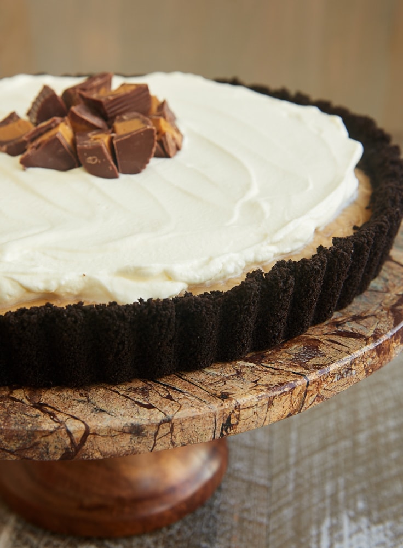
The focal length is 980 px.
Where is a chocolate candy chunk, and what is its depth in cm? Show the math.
Location: (120, 101)
Edges: (86, 104), (150, 97)
Span in pixels = sqrt((150 - 86)^2 + (104 - 97)^2) = 64 px
Physical span: about 2.3 cm
Distance from the camera = focal length * physical span / span in pixels = 980 * 2.3 / 64 = 35.2 cm
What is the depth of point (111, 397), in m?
0.282
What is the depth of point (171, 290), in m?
0.290
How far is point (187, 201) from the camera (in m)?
0.323
